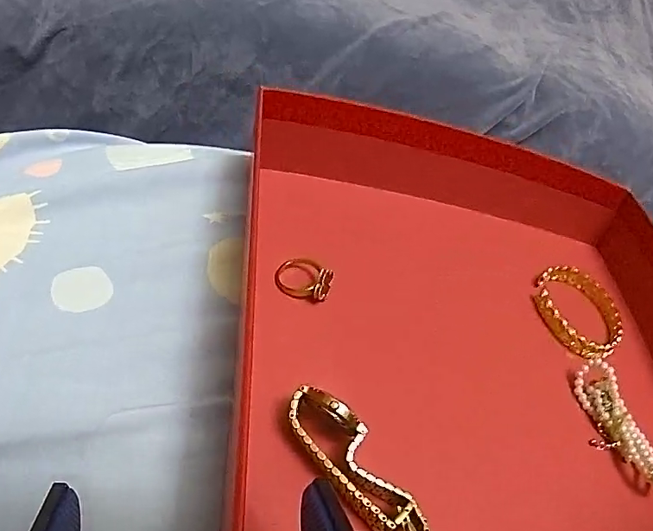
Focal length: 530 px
- farther one between the gold link watch at (350, 464) and the shallow red cardboard tray at (647, 249): shallow red cardboard tray
- camera range to the spot at pixel (525, 288) (centimeters): 27.5
- viewer distance to the spot at pixel (285, 41) (centimeters): 65.4
- depth of the spot at pixel (317, 315) (centimeters): 21.8
- distant one of the spot at pixel (223, 39), the spot at pixel (27, 420): spot at pixel (223, 39)
